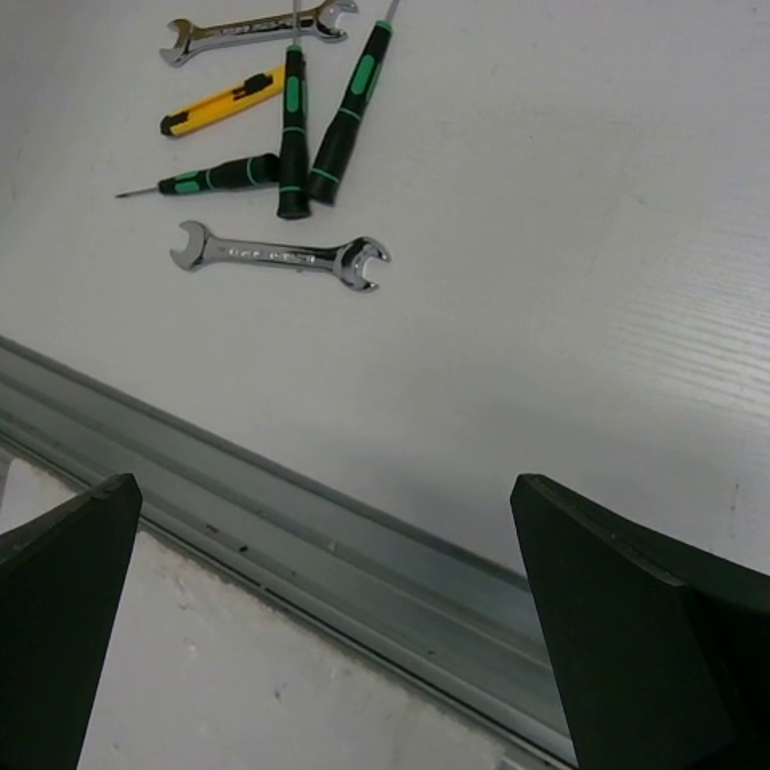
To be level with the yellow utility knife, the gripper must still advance 30.0 cm.
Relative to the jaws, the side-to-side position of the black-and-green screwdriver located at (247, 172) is 4.5 cm left.
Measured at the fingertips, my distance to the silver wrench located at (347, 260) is 21.4 cm.
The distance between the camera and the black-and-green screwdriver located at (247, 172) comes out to 36.6 cm.
